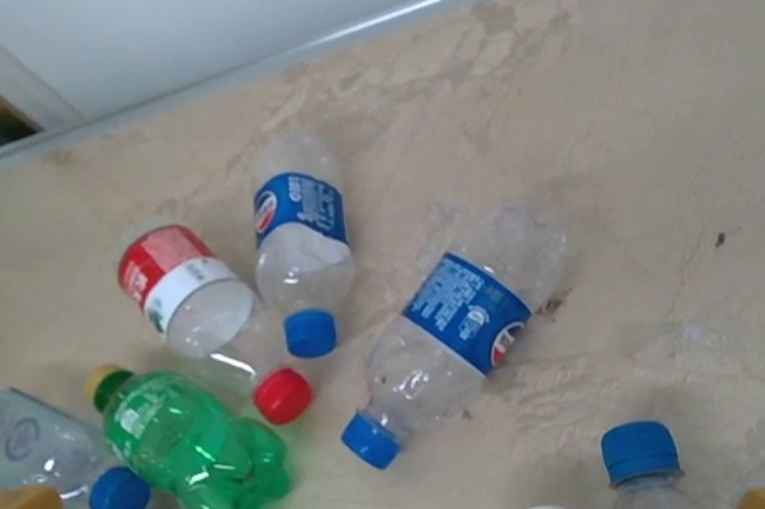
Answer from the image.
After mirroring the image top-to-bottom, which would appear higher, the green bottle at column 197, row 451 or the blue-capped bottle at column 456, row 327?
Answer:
the green bottle
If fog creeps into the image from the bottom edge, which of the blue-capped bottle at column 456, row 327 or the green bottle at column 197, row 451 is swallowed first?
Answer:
the green bottle
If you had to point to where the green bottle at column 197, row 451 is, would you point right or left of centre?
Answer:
left
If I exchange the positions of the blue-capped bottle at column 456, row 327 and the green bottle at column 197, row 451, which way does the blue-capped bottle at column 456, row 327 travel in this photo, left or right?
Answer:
left
